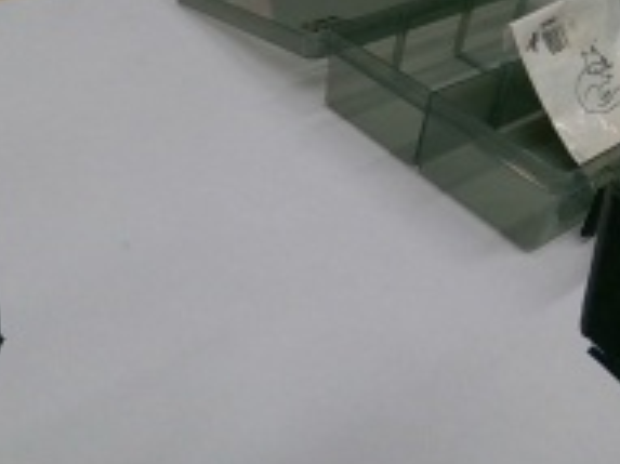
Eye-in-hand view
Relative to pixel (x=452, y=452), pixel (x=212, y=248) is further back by 0.052m.
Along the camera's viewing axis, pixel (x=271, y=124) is 0.334m out.
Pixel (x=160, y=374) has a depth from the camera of 0.224m.
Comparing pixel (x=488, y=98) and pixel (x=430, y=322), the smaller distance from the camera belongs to pixel (x=430, y=322).
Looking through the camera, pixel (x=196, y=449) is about 0.206m away.
